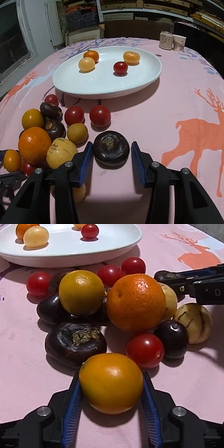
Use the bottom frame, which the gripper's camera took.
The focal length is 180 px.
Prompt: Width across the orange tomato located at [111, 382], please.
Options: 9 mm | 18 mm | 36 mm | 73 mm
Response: 36 mm

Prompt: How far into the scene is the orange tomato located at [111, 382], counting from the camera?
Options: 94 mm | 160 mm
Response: 94 mm

